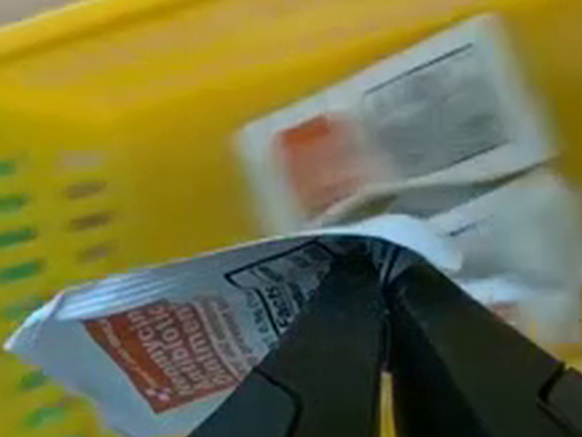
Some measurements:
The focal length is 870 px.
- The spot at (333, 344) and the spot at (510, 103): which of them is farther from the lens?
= spot at (510, 103)
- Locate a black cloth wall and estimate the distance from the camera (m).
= black cloth wall not visible
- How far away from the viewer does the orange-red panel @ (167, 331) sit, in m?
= 0.127
